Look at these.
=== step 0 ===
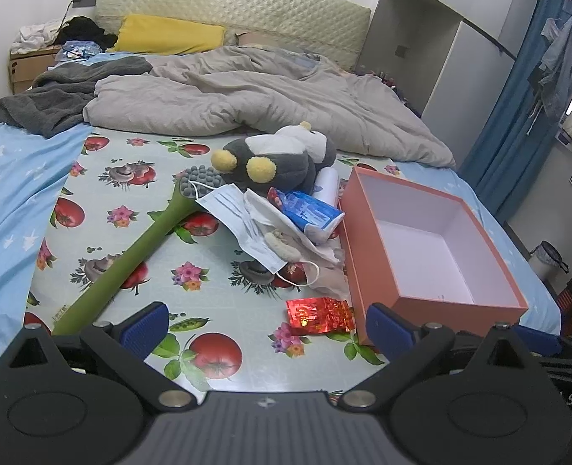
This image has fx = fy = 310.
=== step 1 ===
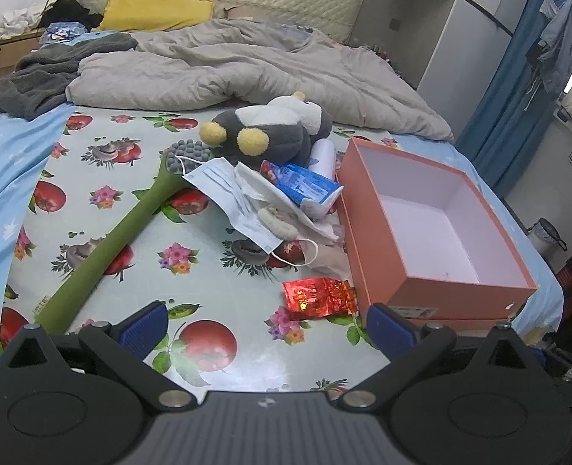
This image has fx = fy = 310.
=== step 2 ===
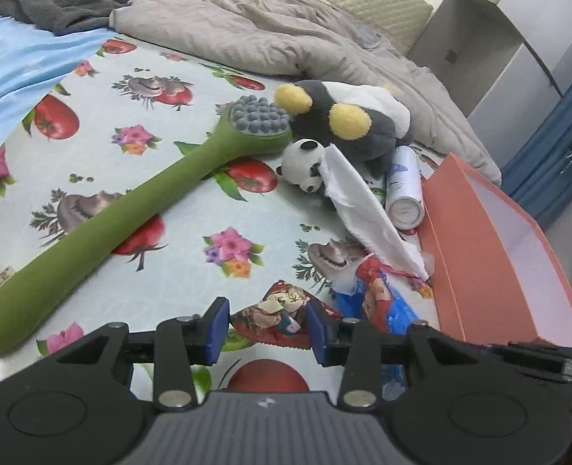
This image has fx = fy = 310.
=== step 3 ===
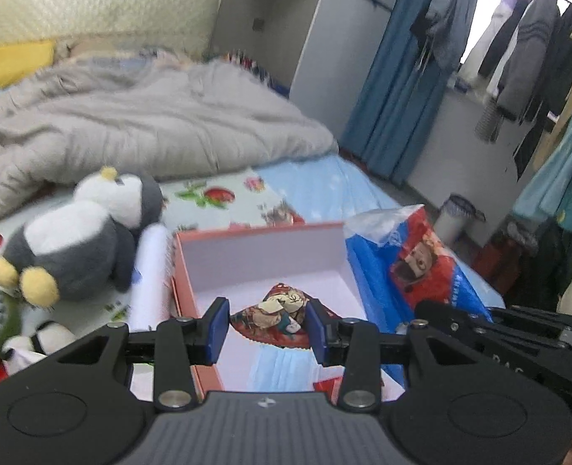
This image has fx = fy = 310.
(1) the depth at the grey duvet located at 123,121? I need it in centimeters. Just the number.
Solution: 61.8
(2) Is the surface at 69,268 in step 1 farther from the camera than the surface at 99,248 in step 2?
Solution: yes
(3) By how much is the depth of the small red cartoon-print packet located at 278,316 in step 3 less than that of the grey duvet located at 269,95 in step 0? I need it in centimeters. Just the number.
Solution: 67.6
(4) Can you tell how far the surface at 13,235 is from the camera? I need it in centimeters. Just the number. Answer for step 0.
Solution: 39.2
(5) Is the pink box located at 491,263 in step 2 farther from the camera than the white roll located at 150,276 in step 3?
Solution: no
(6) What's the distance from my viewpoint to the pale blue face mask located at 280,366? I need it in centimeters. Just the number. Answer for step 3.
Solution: 39.6
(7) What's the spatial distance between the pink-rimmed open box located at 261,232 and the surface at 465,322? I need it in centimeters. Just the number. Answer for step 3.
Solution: 32.9
